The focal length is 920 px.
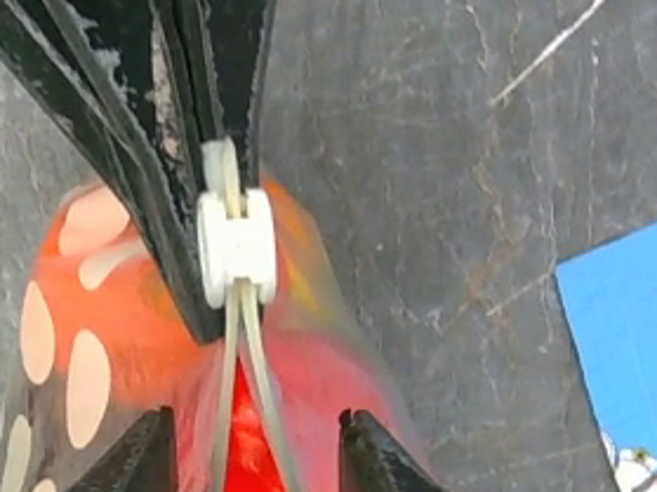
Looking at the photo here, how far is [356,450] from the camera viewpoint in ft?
0.40

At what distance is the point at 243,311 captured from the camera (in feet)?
0.49

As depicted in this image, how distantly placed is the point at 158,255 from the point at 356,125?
0.760 feet

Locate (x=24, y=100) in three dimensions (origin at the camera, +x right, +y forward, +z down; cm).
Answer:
(-11.5, 34.5, -5.5)

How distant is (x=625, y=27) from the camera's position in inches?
15.95

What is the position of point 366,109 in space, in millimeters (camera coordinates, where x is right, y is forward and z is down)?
(15, 379, -54)

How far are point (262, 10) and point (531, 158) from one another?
0.932 feet

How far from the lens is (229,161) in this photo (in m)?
0.14

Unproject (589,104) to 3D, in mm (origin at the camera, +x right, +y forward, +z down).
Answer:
(110, 404, -59)

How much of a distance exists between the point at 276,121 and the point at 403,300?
91mm

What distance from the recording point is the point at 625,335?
41.6 centimetres

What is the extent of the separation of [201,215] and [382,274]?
249 millimetres

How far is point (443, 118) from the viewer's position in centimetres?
38.8

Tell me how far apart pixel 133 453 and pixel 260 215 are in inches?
1.75

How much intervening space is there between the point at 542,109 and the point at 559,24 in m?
0.04

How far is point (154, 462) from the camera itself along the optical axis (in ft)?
0.39

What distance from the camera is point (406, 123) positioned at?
0.38 meters

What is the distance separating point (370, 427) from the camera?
135 millimetres
